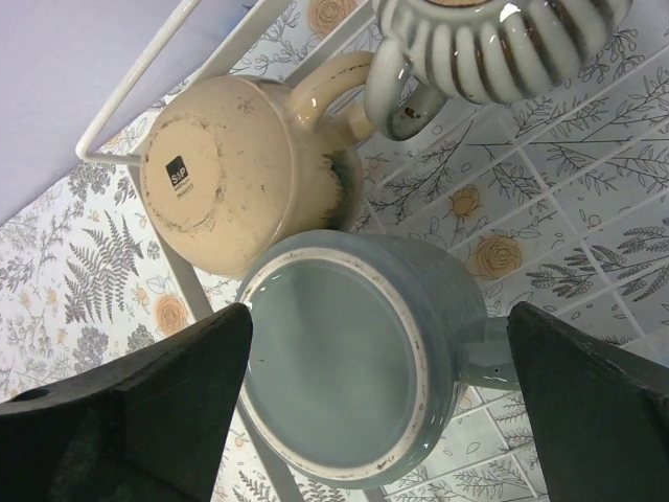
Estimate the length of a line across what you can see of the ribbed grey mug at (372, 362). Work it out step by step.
Real span: about 9.4 cm
Edges: (281, 243), (435, 444)
Apparent span = sqrt((435 - 281)^2 + (444 - 243)^2) = 253 px
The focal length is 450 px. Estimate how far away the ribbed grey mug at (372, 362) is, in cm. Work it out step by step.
Distance from the camera = focal length * real span / apparent span = 450 * 9.4 / 253 = 16.7 cm
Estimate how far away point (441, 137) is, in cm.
28.0
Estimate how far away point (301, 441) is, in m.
0.181
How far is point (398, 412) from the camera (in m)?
0.159
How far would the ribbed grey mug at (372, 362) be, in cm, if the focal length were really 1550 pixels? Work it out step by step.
Distance from the camera = focal length * real span / apparent span = 1550 * 9.4 / 253 = 57.6 cm
